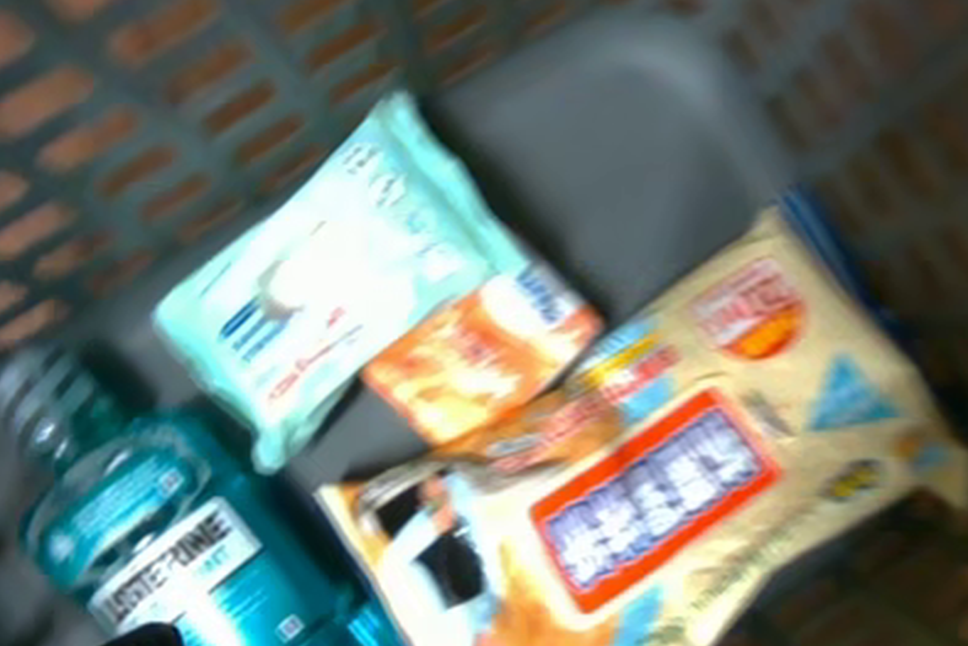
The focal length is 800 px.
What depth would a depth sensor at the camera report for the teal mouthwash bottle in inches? 10.5
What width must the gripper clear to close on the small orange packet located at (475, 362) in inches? 1.7
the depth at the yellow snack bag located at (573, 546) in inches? 10.4
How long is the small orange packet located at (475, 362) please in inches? 2.9
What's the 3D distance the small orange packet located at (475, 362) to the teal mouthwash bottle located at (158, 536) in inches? 4.8
